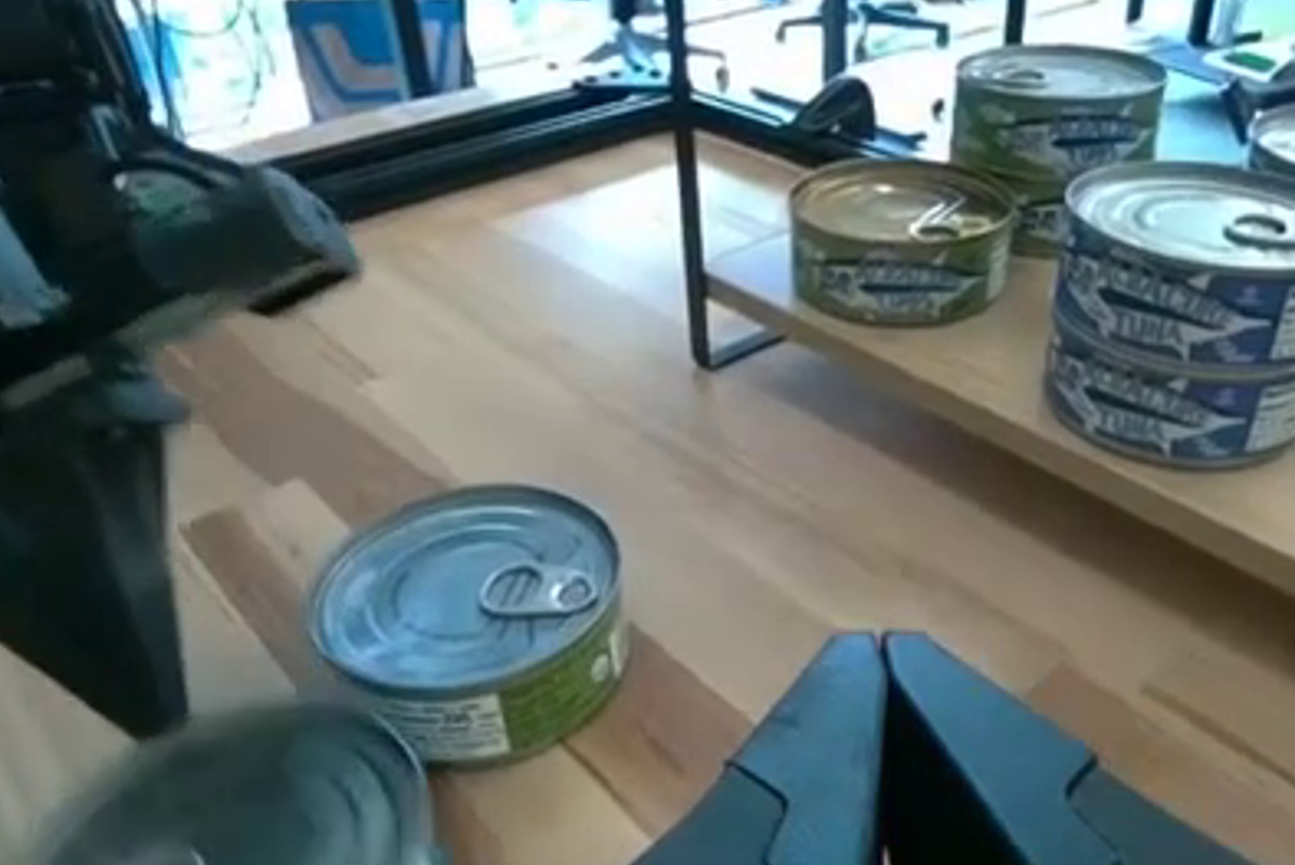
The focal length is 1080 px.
Input: Tell me if the green-labelled tuna tin @ (465, 610) would slide into a 5 cm opening without touching the sides.
Output: No.
Input: Estimate the camera's range to the green-labelled tuna tin @ (465, 610). Use centimeters. Leave out the unit.
Output: 28.9
